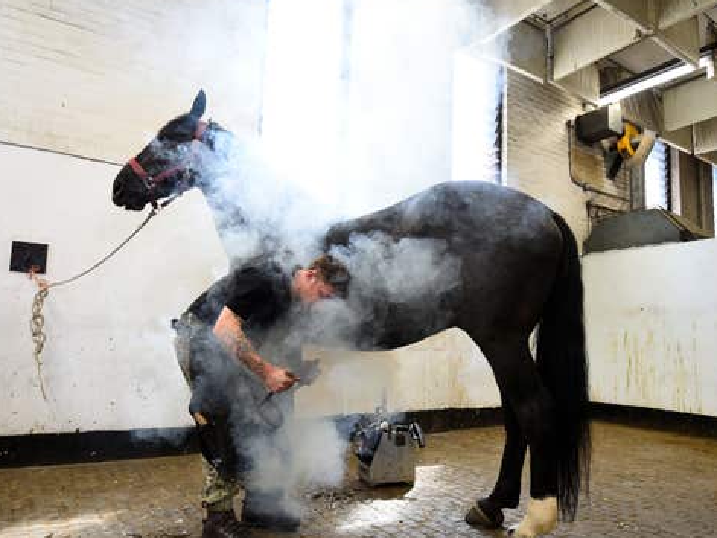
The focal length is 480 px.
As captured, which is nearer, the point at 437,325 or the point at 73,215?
the point at 437,325

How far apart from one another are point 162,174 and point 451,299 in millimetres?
1229

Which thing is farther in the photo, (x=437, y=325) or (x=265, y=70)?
(x=265, y=70)

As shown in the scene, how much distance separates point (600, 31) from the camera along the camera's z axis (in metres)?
4.62

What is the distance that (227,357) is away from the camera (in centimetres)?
166

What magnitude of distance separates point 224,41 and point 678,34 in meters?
4.01

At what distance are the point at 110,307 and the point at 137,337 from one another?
0.82ft

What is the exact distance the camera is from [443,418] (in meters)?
4.19

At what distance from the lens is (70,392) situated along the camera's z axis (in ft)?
9.41

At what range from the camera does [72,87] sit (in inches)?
122

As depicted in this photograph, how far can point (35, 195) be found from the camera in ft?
9.54

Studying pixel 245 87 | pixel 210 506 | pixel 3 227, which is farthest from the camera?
pixel 245 87

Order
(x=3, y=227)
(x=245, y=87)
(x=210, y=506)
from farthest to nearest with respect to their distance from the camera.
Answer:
(x=245, y=87), (x=3, y=227), (x=210, y=506)

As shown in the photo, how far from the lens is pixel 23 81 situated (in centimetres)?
297

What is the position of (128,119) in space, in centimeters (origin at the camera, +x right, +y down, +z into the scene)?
(-151, -98, 324)

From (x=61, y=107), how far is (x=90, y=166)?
395mm

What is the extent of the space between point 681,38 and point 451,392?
12.7 feet

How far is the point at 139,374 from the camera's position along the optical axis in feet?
9.99

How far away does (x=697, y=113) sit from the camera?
5.78 m

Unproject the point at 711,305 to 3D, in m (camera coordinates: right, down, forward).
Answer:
(3.25, 0.34, 4.29)

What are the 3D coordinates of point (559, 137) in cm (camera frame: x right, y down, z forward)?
(241, -156, 569)

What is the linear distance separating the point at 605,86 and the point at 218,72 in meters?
4.65

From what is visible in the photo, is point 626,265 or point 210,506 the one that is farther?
point 626,265
